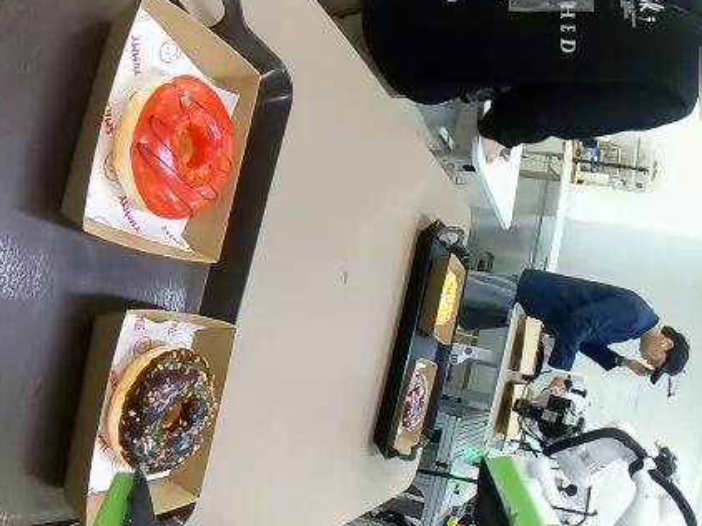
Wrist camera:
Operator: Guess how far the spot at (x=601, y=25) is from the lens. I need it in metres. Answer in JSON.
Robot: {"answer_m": 0.865}
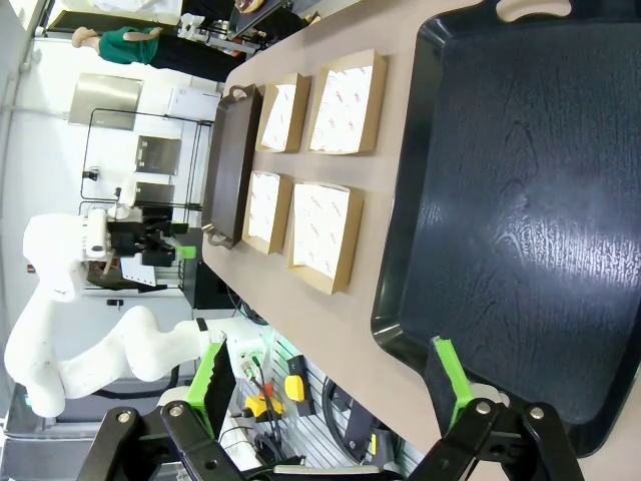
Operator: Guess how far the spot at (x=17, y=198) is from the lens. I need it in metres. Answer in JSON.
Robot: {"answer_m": 2.776}
